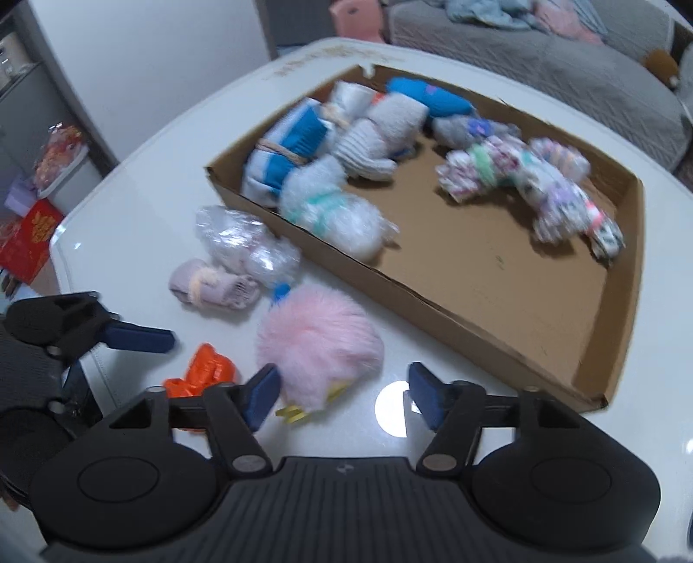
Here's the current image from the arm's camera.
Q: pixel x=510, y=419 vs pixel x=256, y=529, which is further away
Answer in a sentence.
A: Pixel x=510, y=419 is further away.
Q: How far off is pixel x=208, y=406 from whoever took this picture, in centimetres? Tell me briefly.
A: About 7.6 centimetres.
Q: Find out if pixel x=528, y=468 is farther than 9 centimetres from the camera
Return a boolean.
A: False
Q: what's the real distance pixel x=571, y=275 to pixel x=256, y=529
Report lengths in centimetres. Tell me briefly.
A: roughly 22.3 centimetres
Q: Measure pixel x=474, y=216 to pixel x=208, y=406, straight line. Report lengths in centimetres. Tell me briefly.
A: Looks like 20.3 centimetres.
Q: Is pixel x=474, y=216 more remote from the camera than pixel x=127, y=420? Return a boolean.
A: True
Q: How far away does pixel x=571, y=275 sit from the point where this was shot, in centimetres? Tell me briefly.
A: 18.1 centimetres.
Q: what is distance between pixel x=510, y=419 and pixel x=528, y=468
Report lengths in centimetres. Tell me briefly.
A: Around 2.8 centimetres, point to point.
